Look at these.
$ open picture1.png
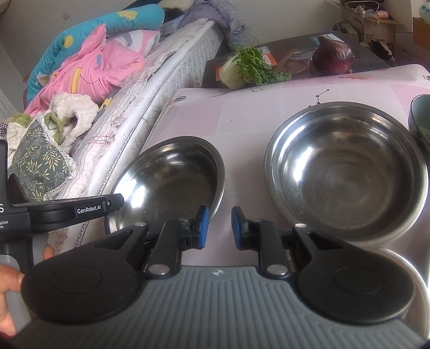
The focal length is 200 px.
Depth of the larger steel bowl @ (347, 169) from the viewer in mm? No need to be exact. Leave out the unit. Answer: 190
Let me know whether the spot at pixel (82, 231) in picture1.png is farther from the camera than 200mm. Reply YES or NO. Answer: YES
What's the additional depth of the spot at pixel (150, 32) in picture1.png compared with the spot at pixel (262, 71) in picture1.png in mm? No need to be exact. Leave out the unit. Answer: 429
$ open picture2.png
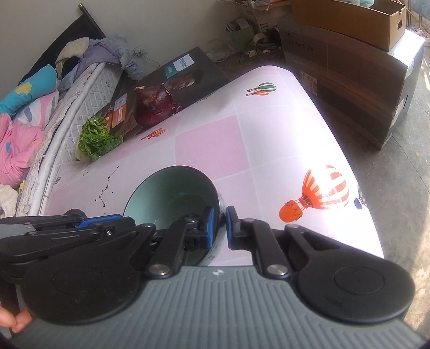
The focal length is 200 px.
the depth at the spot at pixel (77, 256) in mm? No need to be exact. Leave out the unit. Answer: 53
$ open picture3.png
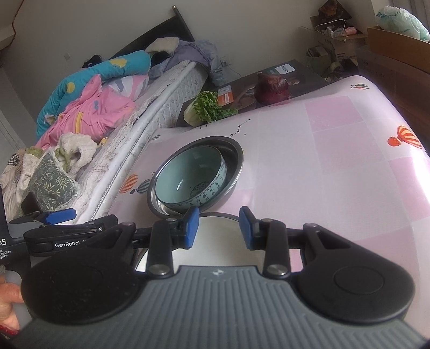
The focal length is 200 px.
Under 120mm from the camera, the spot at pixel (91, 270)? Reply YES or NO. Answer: YES
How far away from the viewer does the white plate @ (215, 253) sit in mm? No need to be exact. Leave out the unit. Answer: 224
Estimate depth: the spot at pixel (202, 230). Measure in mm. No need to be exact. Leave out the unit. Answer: 240
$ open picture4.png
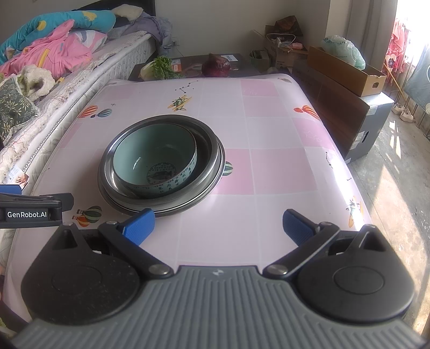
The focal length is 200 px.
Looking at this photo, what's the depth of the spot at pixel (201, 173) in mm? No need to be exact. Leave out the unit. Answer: 240
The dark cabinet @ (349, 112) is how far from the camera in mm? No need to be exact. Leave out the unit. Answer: 790
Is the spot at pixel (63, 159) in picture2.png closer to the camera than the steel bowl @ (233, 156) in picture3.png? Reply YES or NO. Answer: NO
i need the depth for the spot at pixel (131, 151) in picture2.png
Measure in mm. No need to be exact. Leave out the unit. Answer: 344
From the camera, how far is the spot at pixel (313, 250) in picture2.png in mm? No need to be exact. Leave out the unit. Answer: 63
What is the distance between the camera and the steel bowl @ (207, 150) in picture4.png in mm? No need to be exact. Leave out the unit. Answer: 268
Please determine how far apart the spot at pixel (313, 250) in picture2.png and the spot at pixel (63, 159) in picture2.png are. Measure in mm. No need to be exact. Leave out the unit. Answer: 859
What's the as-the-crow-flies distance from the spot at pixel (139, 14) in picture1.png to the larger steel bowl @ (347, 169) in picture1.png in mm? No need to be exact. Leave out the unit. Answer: 1054
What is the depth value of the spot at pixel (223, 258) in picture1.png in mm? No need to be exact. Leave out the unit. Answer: 189
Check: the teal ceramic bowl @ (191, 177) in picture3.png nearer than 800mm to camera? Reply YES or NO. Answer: YES
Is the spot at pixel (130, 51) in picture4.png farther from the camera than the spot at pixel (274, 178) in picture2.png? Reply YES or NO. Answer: YES
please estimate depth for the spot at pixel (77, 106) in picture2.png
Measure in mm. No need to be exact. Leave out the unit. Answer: 755
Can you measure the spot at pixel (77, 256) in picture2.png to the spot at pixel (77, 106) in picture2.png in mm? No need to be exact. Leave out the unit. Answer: 981
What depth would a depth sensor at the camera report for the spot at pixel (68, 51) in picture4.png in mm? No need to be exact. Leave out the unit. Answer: 635
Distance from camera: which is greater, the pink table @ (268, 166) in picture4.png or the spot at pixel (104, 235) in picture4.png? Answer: pink table @ (268, 166) in picture4.png
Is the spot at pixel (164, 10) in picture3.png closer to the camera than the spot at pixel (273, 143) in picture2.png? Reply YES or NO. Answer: NO
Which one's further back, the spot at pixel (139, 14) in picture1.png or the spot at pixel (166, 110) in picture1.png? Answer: spot at pixel (139, 14) in picture1.png
